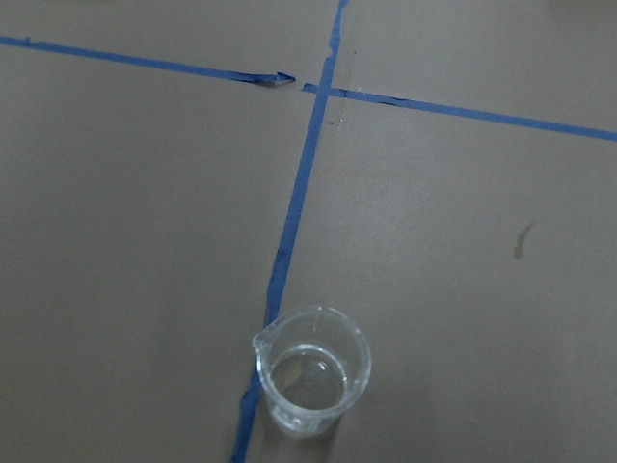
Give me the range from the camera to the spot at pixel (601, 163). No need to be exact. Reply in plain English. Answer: Along the camera's viewing axis, the spot at pixel (601, 163) is 356 mm out.
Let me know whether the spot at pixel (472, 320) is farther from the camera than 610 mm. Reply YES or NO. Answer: NO
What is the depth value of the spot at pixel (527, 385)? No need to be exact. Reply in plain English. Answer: From where the picture was taken, the spot at pixel (527, 385) is about 259 mm away.
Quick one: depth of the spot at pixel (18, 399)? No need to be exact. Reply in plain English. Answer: The spot at pixel (18, 399) lies at roughly 237 mm from the camera.
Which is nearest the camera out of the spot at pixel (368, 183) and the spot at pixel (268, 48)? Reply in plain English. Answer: Between the spot at pixel (368, 183) and the spot at pixel (268, 48), the one that comes first in depth is the spot at pixel (368, 183).
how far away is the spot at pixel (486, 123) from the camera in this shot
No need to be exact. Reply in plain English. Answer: The spot at pixel (486, 123) lies at roughly 372 mm from the camera.
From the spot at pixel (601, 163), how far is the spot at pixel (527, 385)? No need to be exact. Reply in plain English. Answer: Between the spot at pixel (601, 163) and the spot at pixel (527, 385), the distance is 204 mm.
